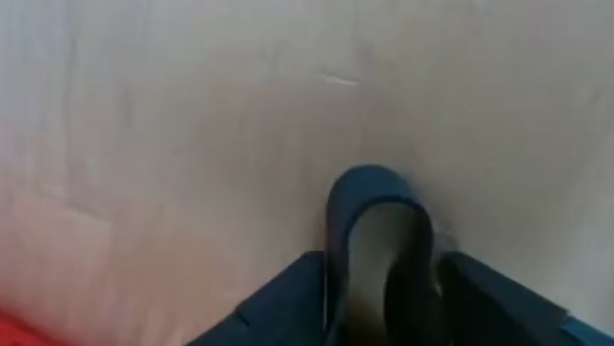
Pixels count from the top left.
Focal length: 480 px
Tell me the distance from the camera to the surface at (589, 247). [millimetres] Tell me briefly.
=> About 97 mm.
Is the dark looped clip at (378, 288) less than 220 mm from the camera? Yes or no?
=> Yes.
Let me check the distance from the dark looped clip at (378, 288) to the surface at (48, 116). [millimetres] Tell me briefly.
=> They're about 83 mm apart.
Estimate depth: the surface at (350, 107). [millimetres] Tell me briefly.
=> About 96 mm from the camera.
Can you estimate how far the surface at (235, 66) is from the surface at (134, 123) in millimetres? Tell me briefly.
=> They're about 27 mm apart.
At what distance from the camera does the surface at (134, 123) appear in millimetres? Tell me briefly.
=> 107 mm, roughly.
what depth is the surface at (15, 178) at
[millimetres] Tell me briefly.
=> That's 117 mm.
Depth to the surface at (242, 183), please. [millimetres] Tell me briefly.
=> Roughly 107 mm from the viewpoint.
